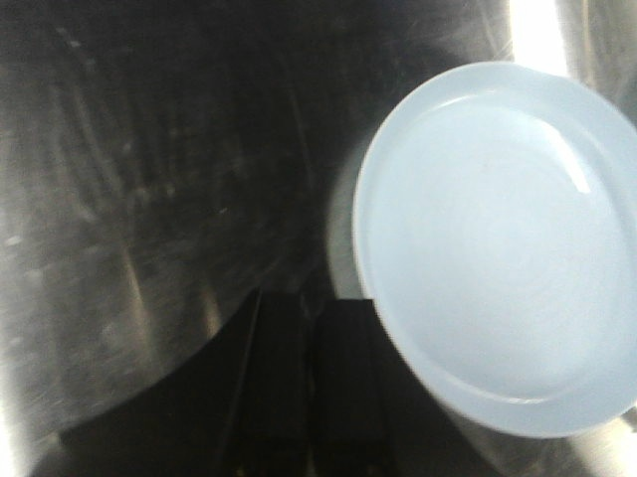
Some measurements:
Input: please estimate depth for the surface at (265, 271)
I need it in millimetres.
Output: 231 millimetres
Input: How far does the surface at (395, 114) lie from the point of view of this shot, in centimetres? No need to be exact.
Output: 24 centimetres
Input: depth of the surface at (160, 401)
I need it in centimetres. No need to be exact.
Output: 7 centimetres
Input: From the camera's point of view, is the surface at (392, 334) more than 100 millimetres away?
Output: Yes
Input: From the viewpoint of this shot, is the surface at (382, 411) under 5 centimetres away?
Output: No
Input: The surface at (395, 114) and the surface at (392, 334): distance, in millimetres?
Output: 106 millimetres
